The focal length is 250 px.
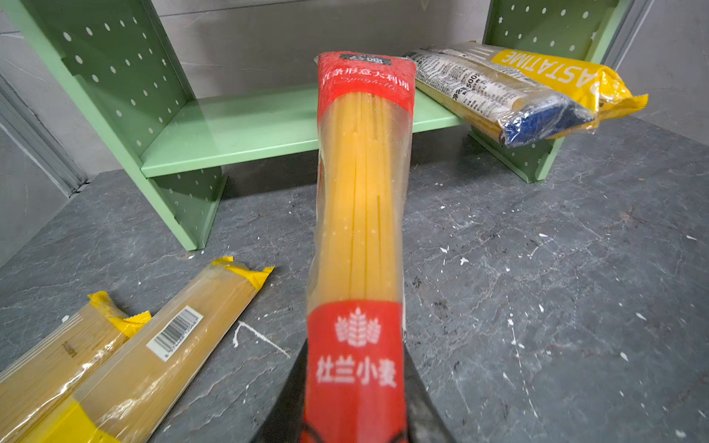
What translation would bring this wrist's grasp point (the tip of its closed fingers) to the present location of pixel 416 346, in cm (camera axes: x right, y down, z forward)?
(5.8, 6.6, 13.3)

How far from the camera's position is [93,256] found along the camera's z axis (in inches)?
13.38

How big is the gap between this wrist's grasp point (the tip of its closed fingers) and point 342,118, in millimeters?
96

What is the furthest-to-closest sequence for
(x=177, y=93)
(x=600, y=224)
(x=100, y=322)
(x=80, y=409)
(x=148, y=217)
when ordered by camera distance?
(x=148, y=217), (x=177, y=93), (x=600, y=224), (x=100, y=322), (x=80, y=409)

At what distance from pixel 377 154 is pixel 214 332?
0.717ft

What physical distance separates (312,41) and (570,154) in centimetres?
50.0

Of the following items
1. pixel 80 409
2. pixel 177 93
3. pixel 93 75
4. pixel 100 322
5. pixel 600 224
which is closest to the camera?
pixel 80 409

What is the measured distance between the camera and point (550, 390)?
19.7cm

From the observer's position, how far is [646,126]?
0.482m

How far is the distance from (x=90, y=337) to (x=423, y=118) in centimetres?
38.4

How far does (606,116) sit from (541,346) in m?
0.208

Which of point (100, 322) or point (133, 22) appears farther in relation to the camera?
point (133, 22)

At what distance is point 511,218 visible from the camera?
333mm

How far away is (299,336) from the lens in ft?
0.787

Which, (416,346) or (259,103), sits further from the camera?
(259,103)

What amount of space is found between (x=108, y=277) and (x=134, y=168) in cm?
16.7

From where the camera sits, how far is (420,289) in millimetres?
268

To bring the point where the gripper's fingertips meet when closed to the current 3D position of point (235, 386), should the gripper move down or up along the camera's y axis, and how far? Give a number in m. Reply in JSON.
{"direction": "down", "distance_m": 0.092}

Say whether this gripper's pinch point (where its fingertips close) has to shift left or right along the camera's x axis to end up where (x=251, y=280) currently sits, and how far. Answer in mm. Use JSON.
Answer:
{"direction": "left", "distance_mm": 103}

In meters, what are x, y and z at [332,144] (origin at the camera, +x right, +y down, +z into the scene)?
(-0.009, -0.027, 0.109)

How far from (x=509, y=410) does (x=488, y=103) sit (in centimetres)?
24.0

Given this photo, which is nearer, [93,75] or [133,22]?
[93,75]

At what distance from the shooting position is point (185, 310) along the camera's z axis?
0.726ft

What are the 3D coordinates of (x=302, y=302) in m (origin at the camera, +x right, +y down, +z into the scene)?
(-0.055, 0.093, 0.265)

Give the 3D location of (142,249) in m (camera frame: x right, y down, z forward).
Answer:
(-0.293, 0.051, 0.343)

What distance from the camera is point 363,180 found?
90 millimetres

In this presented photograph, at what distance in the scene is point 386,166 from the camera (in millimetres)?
98
